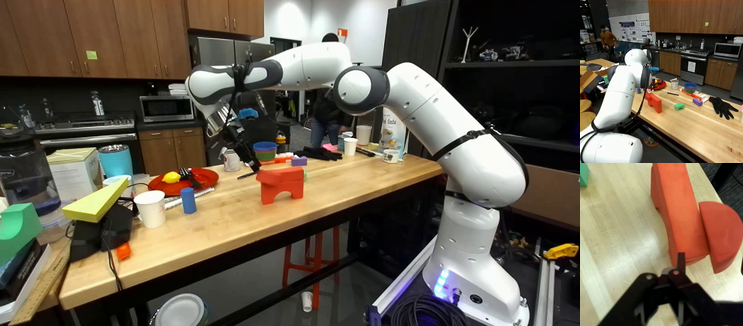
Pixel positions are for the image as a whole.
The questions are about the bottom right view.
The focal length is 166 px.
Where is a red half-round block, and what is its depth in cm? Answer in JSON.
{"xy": [724, 230], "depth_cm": 18.4}
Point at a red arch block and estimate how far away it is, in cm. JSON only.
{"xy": [680, 208], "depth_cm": 19.7}
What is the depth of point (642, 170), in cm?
32.9
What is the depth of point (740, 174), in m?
1.71
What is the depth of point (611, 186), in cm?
31.0
